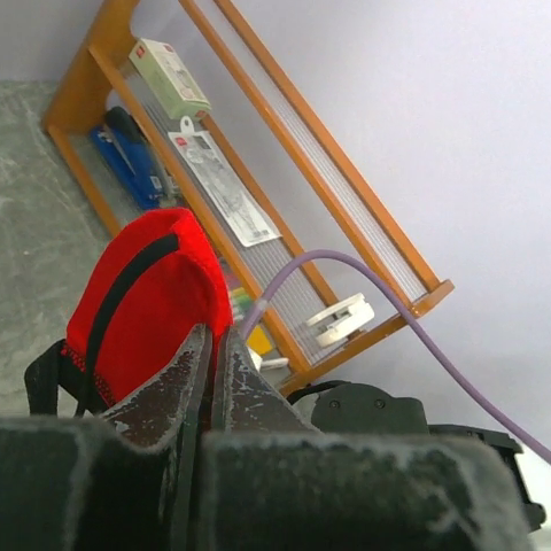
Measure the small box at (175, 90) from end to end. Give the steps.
Real span ~ 12.2 cm
Edges: (141, 39), (194, 118)
Span in pixels = sqrt((194 - 141)**2 + (118 - 39)**2) = 95 px
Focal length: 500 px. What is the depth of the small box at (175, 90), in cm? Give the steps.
Distance from the camera = focal length * real span / span in pixels = 500 * 12.2 / 95 = 64.2 cm
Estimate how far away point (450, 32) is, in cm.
56.6
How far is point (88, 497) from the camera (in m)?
0.035
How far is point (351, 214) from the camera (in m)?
0.540
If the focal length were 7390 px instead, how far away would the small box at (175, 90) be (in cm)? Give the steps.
Distance from the camera = focal length * real span / span in pixels = 7390 * 12.2 / 95 = 949.0 cm
